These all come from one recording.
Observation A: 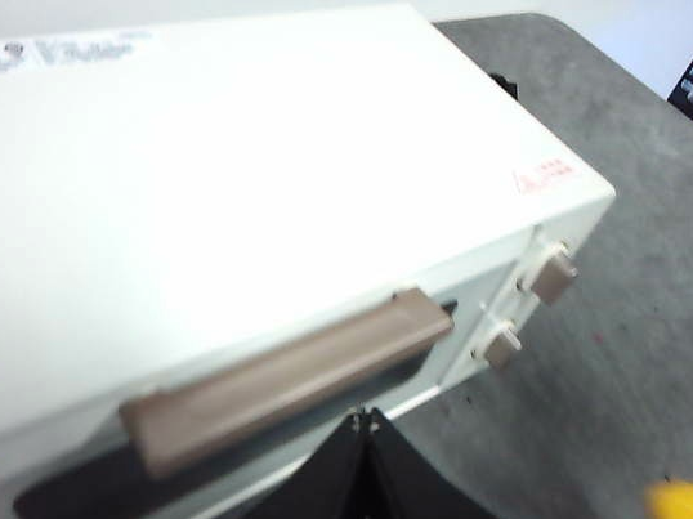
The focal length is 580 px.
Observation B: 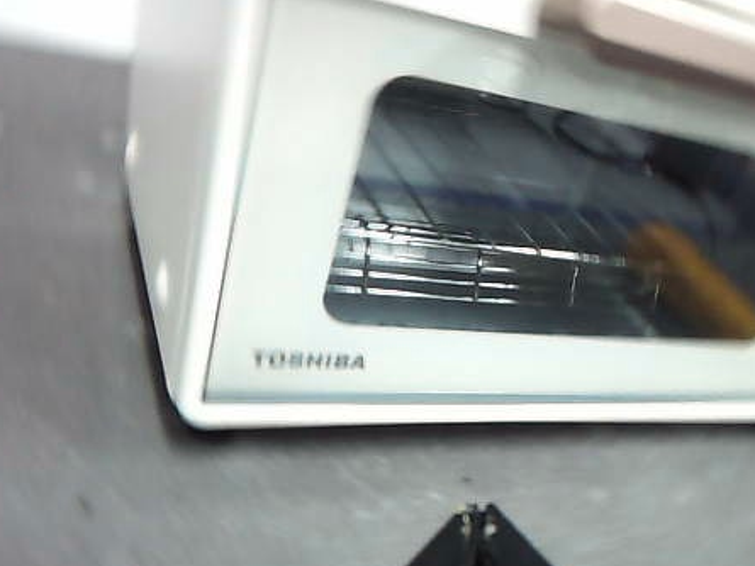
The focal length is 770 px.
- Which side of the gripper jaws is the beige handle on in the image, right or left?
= right
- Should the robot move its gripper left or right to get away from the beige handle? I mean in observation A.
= right
